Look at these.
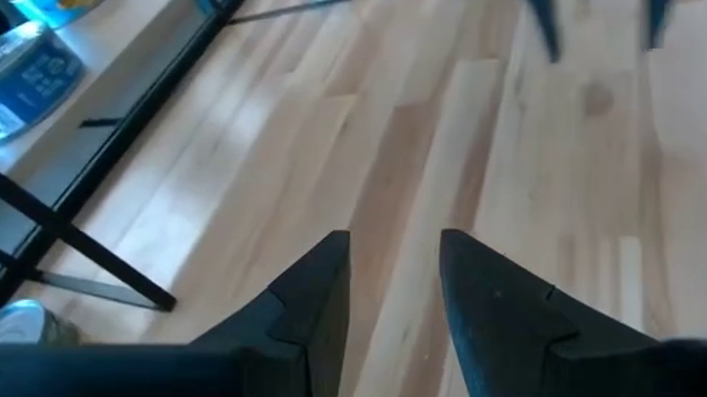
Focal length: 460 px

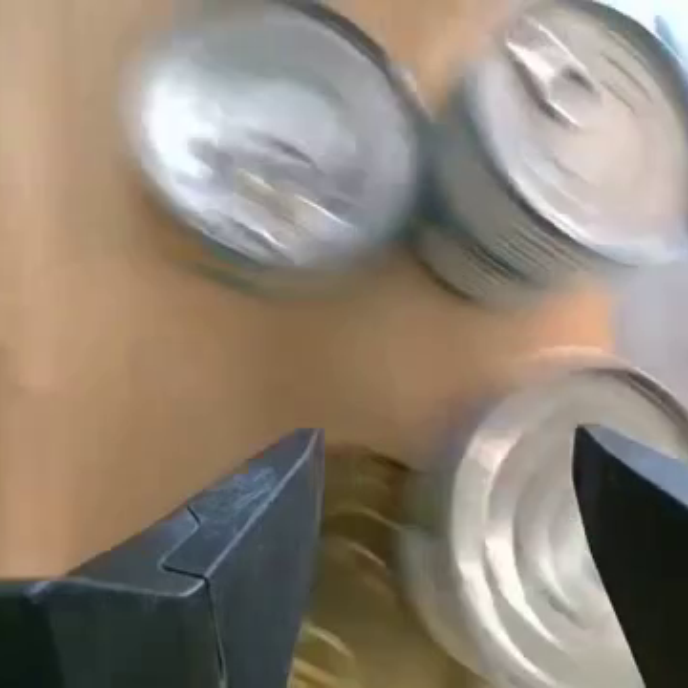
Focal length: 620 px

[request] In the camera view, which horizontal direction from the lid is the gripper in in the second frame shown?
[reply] left
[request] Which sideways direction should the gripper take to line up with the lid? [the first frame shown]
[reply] left
